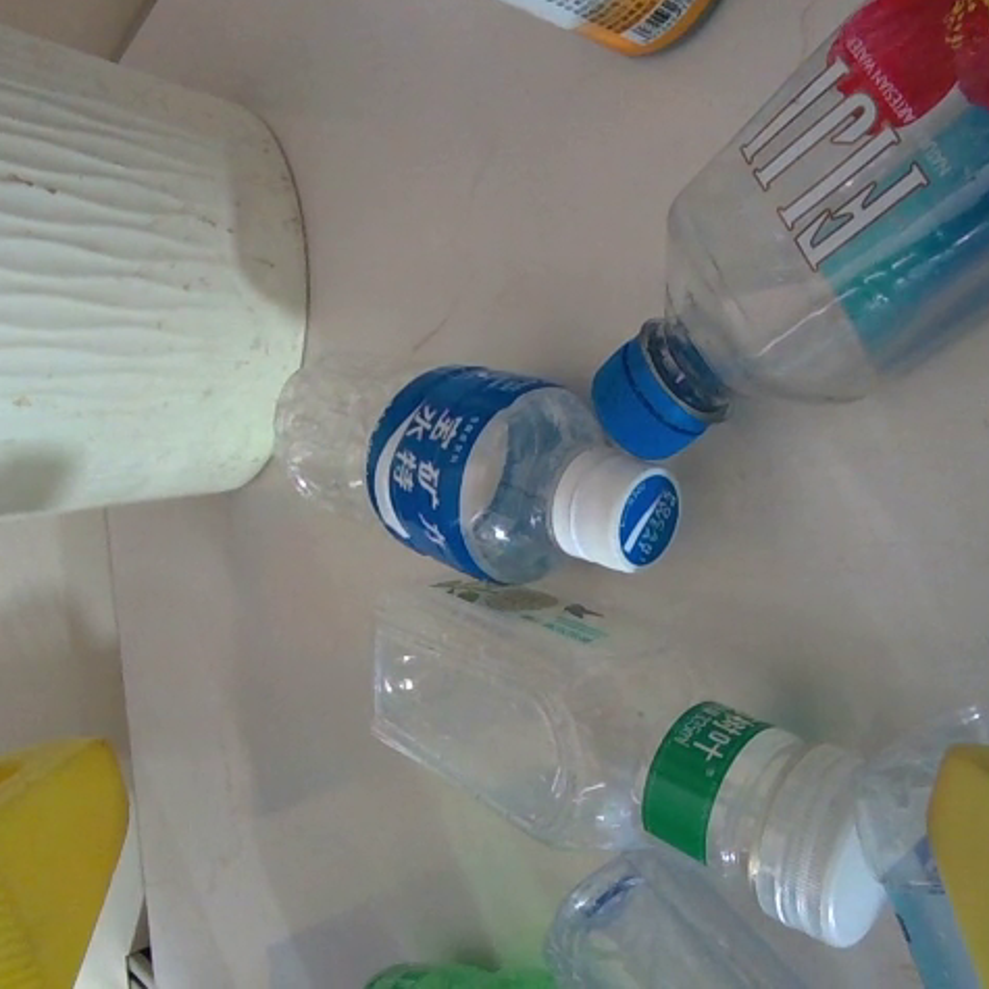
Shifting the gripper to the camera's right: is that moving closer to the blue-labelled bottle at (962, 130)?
Yes.
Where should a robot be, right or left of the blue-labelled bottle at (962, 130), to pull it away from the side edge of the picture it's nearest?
Left.
